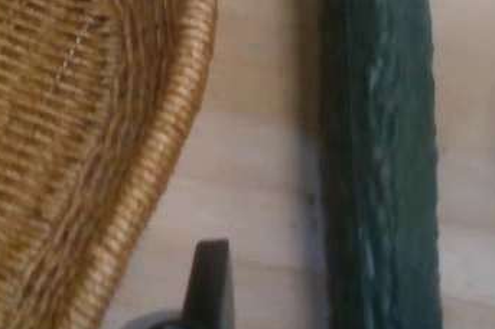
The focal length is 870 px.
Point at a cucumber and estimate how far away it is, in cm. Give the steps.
Location: (377, 145)
Endpoints: (319, 101), (433, 96)
Apparent size = √((433 − 319)² + (101 − 96)²) = 114 px
True size ≈ 3.7 cm
Depth = focal length × true size ÷ apparent size = 870 × 3.7 ÷ 114 = 28.2 cm
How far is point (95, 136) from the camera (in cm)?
30.6
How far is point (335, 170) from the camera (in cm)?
27.5
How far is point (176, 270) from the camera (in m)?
0.29
